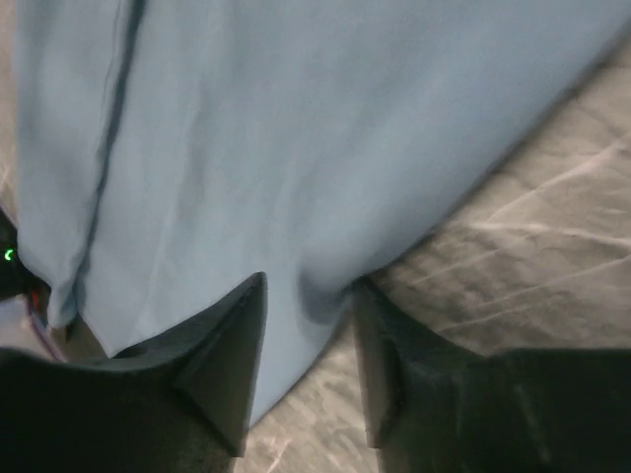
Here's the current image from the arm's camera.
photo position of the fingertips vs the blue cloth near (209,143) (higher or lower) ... lower
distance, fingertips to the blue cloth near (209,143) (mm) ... 81
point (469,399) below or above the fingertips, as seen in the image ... below
